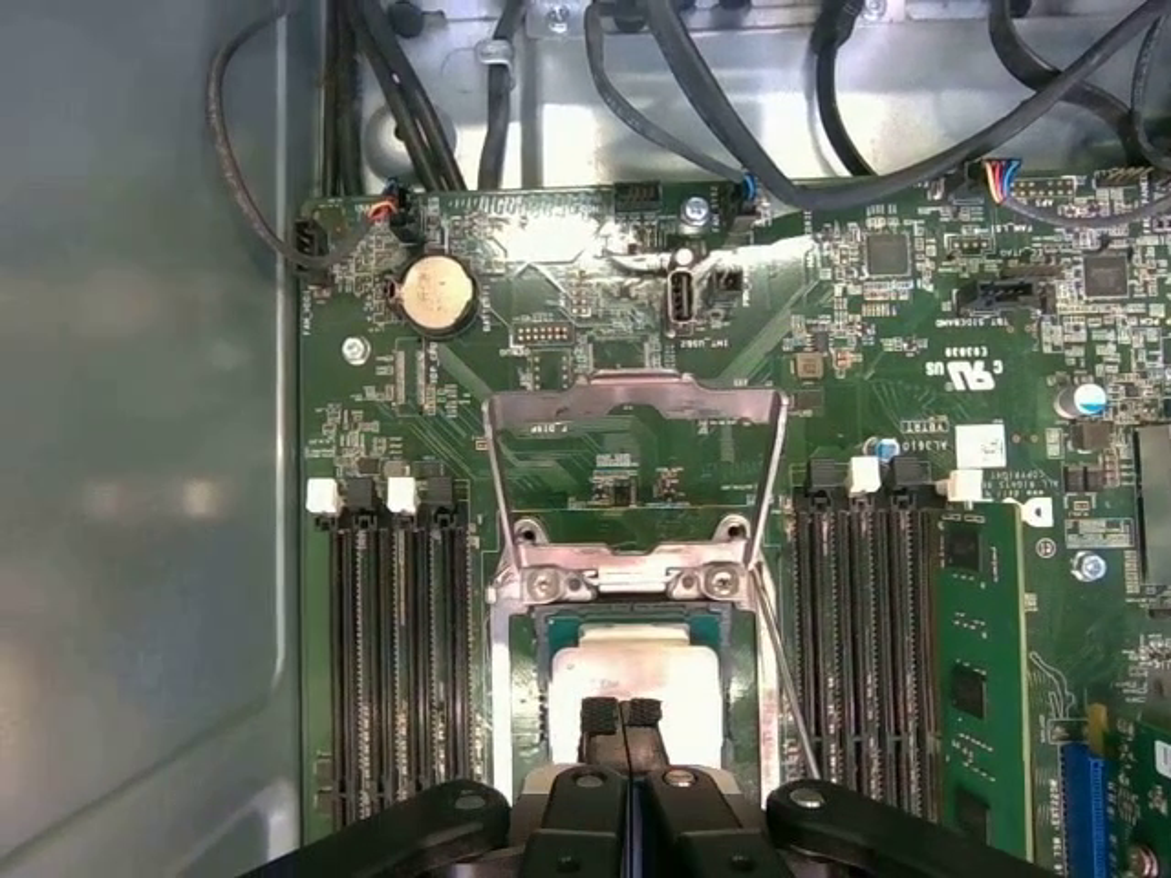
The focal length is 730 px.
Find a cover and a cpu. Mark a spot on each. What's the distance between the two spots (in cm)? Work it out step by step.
Cover: pixel (632, 392), depth ≈ 14.0 cm
Cpu: pixel (694, 683), depth ≈ 18.3 cm
Difference in the image plane ≈ 7.3 cm
Depth difference = 18.3 − 14.0 = 4.3 cm
Distance = √(difference in the image plane² + depth difference²) = √(7.3² + 4.3²) = 8.5 cm
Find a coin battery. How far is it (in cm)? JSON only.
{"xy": [436, 295], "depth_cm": 19.4}
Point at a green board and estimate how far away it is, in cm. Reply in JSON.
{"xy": [879, 366], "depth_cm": 19.5}
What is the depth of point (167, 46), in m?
0.145
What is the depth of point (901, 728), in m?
0.186
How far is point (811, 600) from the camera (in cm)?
19.0
